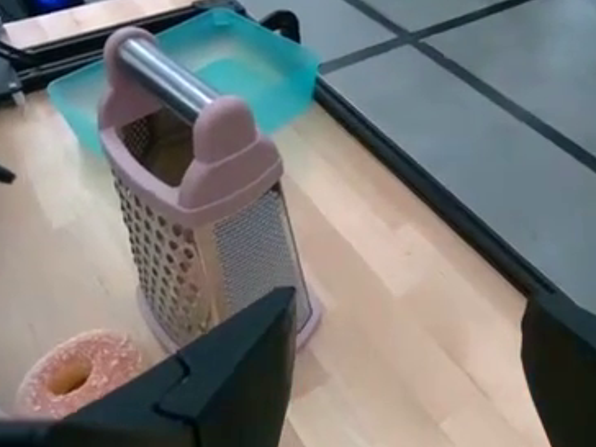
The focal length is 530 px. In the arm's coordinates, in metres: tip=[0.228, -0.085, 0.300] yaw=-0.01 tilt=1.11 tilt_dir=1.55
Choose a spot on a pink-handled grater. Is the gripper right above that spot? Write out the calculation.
Pink-handled grater: pixel (195, 162)
Spot straight below the gripper: below the image
Error right in the image ≈ -0.099 m
Error up in the image ≈ 0.156 m
Image right, in the arm's axes = (cos(yaw), sin(yaw)) = (cos(-0.01), sin(-0.01)) = (1.000, -0.010)
Image up, in the arm's axes = (-sin(yaw), cos(yaw)) = (0.010, 1.000)
Move = error right × image right + error up × image up = -0.099 × (1.000, -0.010) + 0.156 × (0.010, 1.000) = (-0.097, 0.157) m
Target = tip + move = (0.228, -0.085) + (-0.097, 0.157) = (0.131, 0.072) m
Length of the move = √((-0.097)² + 0.157²) = 0.185 m
Lined up (within 0.02 m)? 0.185 ≥ 0.02, so no
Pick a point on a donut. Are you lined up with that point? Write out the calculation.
Donut: pixel (94, 362)
Spot straight below the gripper: below the image
Error right in the image ≈ -0.210 m
Error up in the image ≈ 0.135 m
Image right, in the arm's axes = (cos(yaw), sin(yaw)) = (cos(-0.01), sin(-0.01)) = (1.000, -0.010)
Image up, in the arm's axes = (-sin(yaw), cos(yaw)) = (0.010, 1.000)
Move = error right × image right + error up × image up = -0.210 × (1.000, -0.010) + 0.135 × (0.010, 1.000) = (-0.209, 0.137) m
Target = tip + move = (0.228, -0.085) + (-0.209, 0.137) = (0.019, 0.052) m
Length of the move = √((-0.209)² + 0.137²) = 0.250 m
Lined up (within 0.02 m)? 0.250 ≥ 0.02, so no
